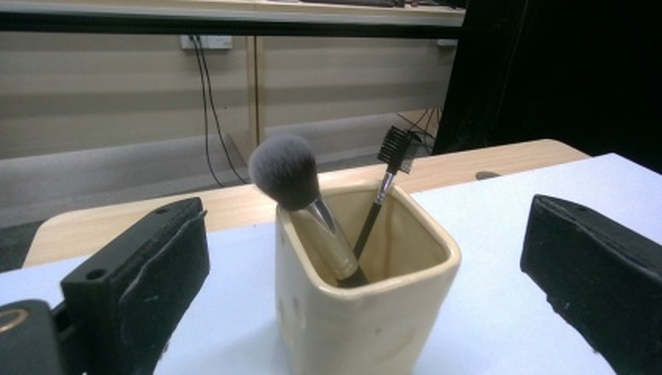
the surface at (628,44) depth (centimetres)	92.1
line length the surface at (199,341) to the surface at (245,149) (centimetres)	129.9
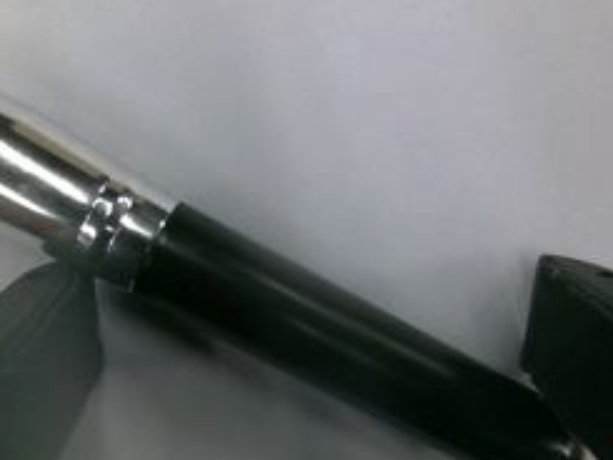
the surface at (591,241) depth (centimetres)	10.4
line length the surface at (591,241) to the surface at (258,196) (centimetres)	6.2
